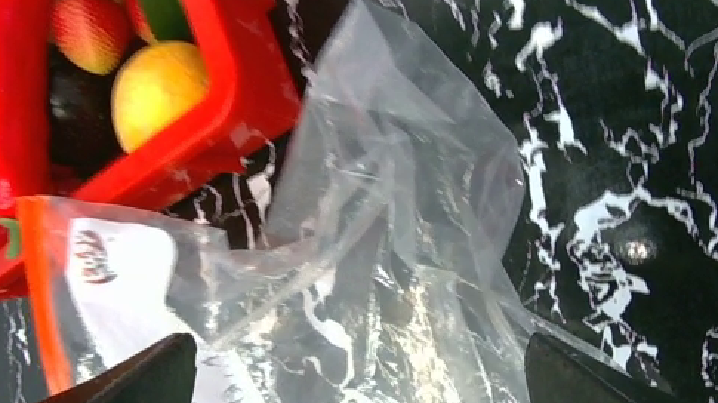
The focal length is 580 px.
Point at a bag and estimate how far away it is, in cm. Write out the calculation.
Location: (390, 400)
Endpoints: (62, 337), (508, 278)
Size in pixels = √((508 − 62)² + (337 − 278)²) = 450 px
Real size ≈ 19.6 cm
Distance from the camera = focal length × real size / size in pixels = 580 × 19.6 / 450 = 25.3 cm
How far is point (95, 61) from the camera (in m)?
0.288
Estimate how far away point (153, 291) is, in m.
0.238
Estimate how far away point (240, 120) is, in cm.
23.1
